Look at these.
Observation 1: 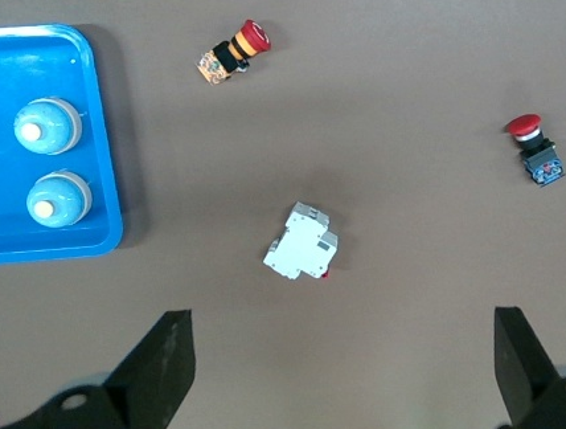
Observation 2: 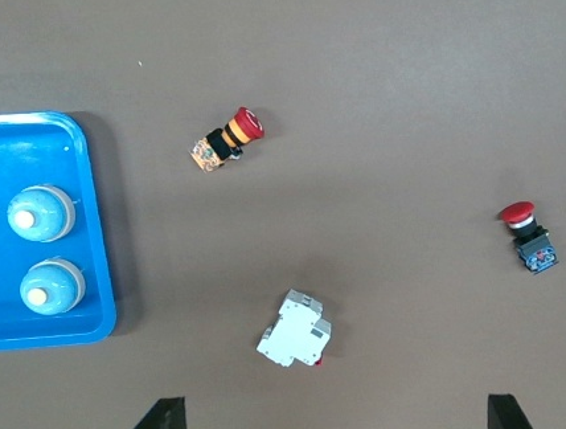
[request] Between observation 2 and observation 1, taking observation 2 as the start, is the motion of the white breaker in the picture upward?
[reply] yes
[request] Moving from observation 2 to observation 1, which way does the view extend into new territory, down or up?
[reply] down
